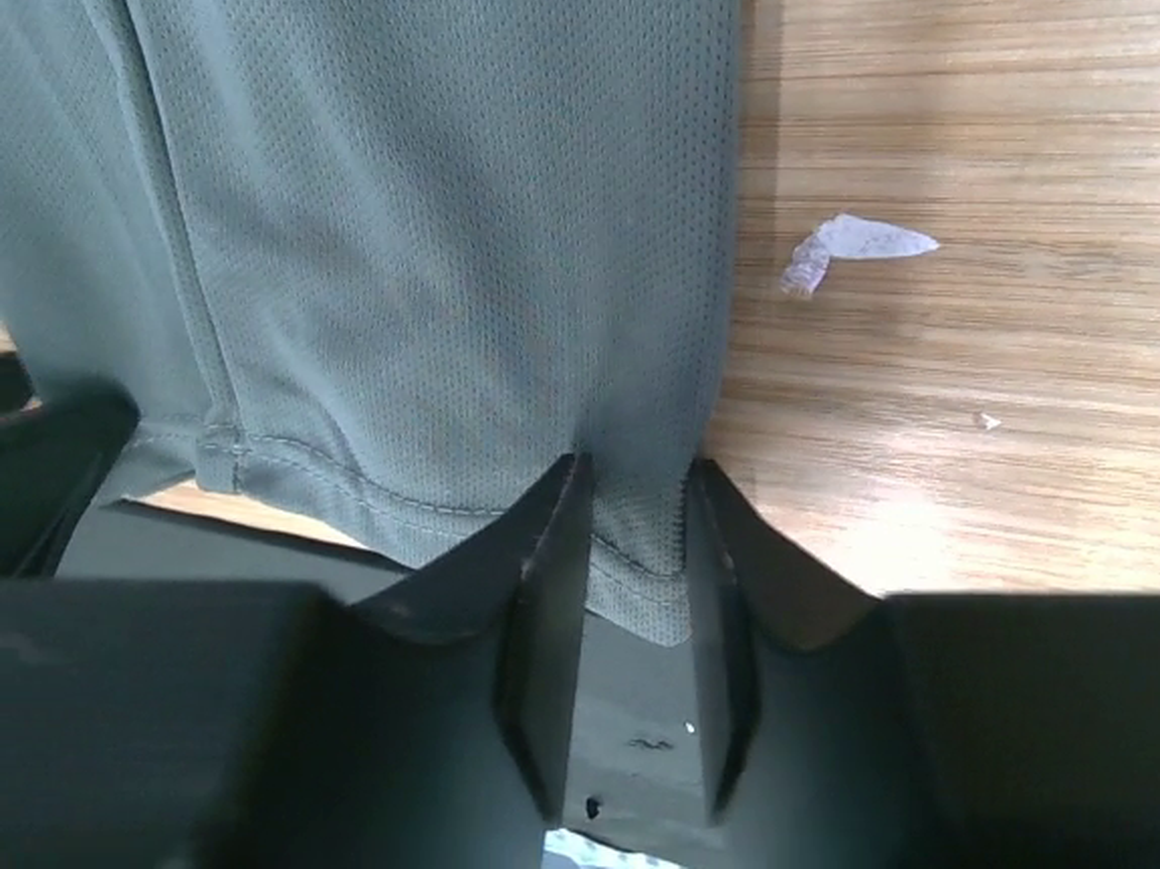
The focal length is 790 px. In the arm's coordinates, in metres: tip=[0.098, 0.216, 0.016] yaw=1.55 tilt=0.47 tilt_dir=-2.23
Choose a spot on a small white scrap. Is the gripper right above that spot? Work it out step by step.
Small white scrap: at (854, 238)
Where the gripper would land: (633, 479)
Error right in the image: about 0.032 m
Error up in the image: about 0.052 m
Image right, in the arm's axes = (cos(yaw), sin(yaw)) = (cos(1.55), sin(1.55)) = (0.021, 1.000)
Image up, in the arm's axes = (-sin(yaw), cos(yaw)) = (-1.000, 0.021)
Move = error right * image right + error up * image up = 0.032 * (0.021, 1.000) + 0.052 * (-1.000, 0.021) = (-0.051, 0.033) m
Target = tip + move = (0.098, 0.216) + (-0.051, 0.033) = (0.047, 0.249) m
Length of the move = sqrt((-0.051)^2 + 0.033^2) = 0.061 m
Lined up (within 0.02 m)? 0.061 >= 0.02, so no
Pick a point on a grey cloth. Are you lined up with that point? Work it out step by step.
Grey cloth: at (370, 178)
Where the gripper would land: (633, 479)
Error right in the image: about -0.048 m
Error up in the image: about 0.052 m
Image right, in the arm's axes = (cos(yaw), sin(yaw)) = (cos(1.55), sin(1.55)) = (0.021, 1.000)
Image up, in the arm's axes = (-sin(yaw), cos(yaw)) = (-1.000, 0.021)
Move = error right * image right + error up * image up = -0.048 * (0.021, 1.000) + 0.052 * (-1.000, 0.021) = (-0.053, -0.047) m
Target = tip + move = (0.098, 0.216) + (-0.053, -0.047) = (0.045, 0.169) m
Length of the move = sqrt((-0.053)^2 + (-0.047)^2) = 0.071 m
Lined up (within 0.02 m)? 0.071 >= 0.02, so no
